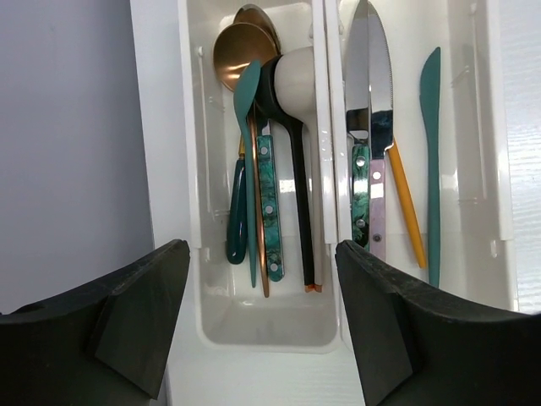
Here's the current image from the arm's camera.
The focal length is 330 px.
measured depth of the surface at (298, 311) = 10.3 in
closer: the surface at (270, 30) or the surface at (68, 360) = The surface at (68, 360)
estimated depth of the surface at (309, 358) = 10.6 in
